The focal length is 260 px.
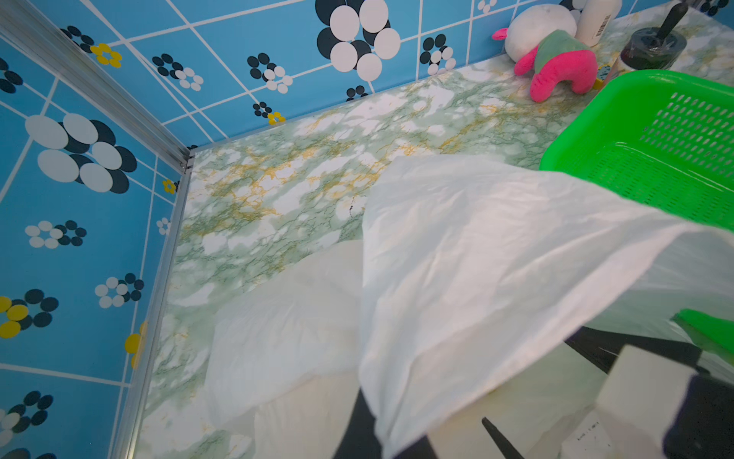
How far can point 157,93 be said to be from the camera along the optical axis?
49.4 cm

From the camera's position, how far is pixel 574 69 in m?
0.42

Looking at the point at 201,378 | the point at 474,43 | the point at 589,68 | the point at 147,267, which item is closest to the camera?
the point at 201,378

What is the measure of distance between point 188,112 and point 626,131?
792mm

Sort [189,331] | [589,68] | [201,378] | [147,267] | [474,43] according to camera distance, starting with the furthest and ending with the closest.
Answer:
[474,43] > [147,267] > [589,68] > [189,331] > [201,378]

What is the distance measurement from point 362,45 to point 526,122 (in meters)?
0.34

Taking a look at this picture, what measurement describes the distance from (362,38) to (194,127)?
0.40m

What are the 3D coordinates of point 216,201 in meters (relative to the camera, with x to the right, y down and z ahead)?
(-0.316, -0.020, 0.486)

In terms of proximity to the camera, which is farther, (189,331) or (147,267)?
(147,267)

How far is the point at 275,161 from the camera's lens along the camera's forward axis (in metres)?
0.51

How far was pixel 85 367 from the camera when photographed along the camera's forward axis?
0.35m

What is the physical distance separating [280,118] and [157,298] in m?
0.40

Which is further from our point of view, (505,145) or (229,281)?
(505,145)

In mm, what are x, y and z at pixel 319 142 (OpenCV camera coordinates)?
(-127, -131, 515)

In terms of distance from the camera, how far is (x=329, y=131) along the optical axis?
0.53m

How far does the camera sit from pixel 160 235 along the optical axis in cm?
51.2

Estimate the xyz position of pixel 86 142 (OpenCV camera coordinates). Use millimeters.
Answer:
(-490, -107, 423)

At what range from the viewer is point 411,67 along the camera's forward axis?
568 mm

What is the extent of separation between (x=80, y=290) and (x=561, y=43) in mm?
822

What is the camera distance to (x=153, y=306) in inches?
17.22

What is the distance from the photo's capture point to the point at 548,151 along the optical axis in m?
0.31

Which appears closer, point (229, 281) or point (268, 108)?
point (229, 281)

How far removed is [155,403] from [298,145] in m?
0.42
